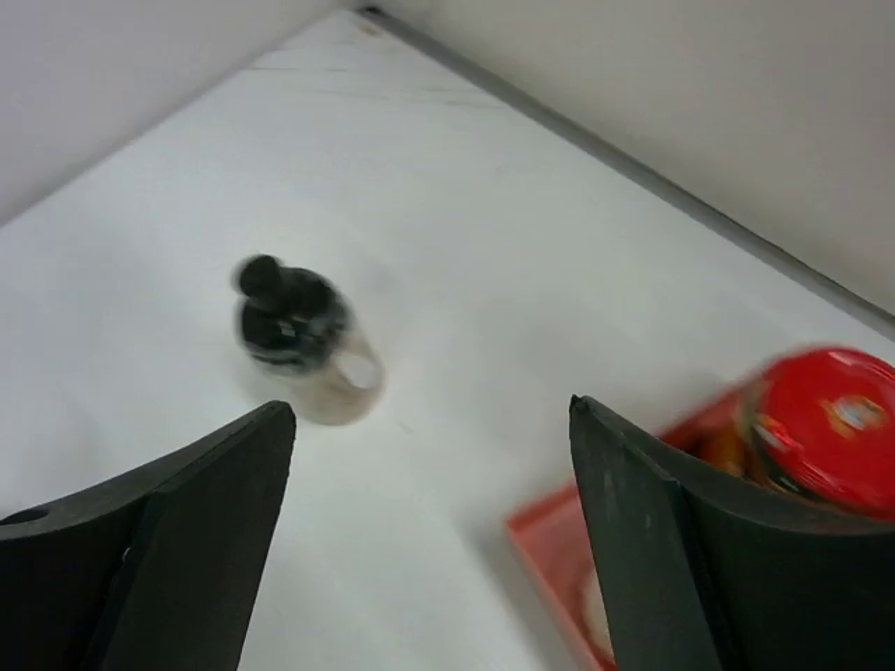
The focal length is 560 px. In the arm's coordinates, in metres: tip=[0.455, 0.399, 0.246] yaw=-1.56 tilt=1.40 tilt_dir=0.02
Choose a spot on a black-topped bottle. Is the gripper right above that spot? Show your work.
Black-topped bottle: at (299, 329)
Where the gripper would land: (465, 549)
Offset right in the picture ~ -0.078 m
Offset up in the picture ~ 0.090 m
Picture right, in the arm's axes = (cos(yaw), sin(yaw)) = (cos(-1.56), sin(-1.56)) = (0.011, -1.000)
Picture up, in the arm's axes = (-sin(yaw), cos(yaw)) = (1.000, 0.011)
Move = offset right * picture right + offset up * picture up = -0.078 * (0.011, -1.000) + 0.090 * (1.000, 0.011) = (0.089, 0.079) m
New position = tip + move = (0.455, 0.399) + (0.089, 0.079) = (0.544, 0.478) m
Distance to move = sqrt(0.089**2 + 0.079**2) = 0.119 m
Lined up (within 0.02 m)? 0.119 >= 0.02, so no
